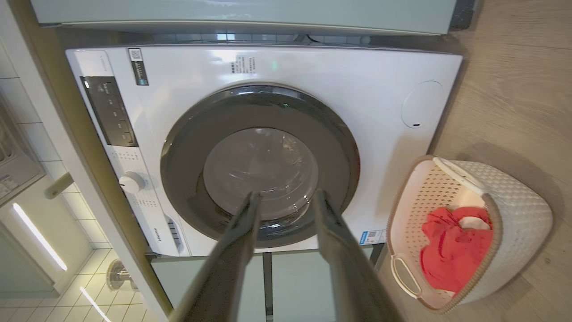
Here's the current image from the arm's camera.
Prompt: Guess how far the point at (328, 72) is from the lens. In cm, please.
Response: roughly 46.4 cm

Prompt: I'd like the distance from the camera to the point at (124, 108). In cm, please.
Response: roughly 45.6 cm

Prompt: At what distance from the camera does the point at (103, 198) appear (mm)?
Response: roughly 552 mm

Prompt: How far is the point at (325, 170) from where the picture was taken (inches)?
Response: roughly 22.2 in

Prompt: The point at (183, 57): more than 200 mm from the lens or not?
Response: yes

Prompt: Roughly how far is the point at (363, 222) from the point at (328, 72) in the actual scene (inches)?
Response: roughly 19.5 in

